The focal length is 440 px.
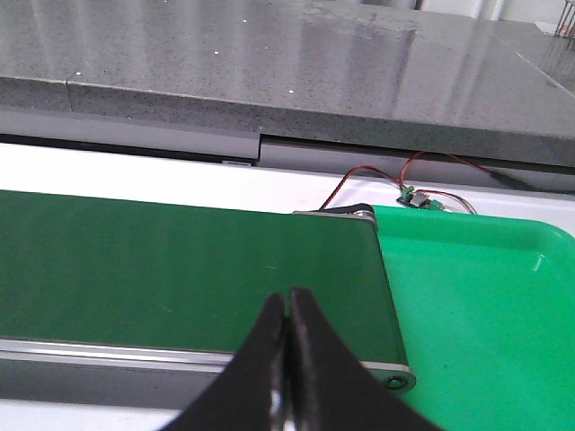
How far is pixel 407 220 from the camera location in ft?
1.586

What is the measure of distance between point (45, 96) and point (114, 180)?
0.128 metres

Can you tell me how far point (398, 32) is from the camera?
85.5 centimetres

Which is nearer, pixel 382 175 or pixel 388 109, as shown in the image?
pixel 388 109

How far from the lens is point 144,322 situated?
0.295 meters

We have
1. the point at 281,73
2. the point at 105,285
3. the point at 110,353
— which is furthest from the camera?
the point at 281,73

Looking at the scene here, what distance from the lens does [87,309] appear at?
0.979ft

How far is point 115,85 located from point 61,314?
0.320m

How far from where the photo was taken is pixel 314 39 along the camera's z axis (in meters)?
0.768

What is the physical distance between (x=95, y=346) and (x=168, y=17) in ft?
2.119

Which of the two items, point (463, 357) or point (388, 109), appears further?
point (388, 109)

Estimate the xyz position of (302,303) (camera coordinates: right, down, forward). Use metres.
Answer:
(0.004, 0.023, 0.103)

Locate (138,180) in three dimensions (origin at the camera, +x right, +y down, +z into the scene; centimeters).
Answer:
(-17.7, -2.9, 53.8)

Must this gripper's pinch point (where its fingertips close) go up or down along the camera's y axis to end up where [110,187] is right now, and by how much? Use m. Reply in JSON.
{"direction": "up", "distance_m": 0.053}

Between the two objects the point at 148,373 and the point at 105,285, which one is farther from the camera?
the point at 105,285

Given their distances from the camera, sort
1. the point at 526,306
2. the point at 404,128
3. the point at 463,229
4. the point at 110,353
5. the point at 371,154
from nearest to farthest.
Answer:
the point at 110,353 → the point at 526,306 → the point at 463,229 → the point at 404,128 → the point at 371,154

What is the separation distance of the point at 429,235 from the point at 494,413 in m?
0.198

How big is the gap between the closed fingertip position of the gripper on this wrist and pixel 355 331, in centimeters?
20.3

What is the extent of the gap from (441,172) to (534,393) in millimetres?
312

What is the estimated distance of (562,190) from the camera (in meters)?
0.609

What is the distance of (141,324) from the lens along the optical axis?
294 millimetres

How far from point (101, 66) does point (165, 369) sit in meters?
0.425

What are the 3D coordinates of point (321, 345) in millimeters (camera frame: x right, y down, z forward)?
(7, 26, 84)

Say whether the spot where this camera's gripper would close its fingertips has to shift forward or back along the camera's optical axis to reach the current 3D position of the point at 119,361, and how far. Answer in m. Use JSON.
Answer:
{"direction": "forward", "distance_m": 0.165}

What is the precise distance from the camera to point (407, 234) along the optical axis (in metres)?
0.491

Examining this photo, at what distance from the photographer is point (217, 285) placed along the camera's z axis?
0.328 meters

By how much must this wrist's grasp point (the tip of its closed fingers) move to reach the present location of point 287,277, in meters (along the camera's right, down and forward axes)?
(0.000, 0.024, 0.226)
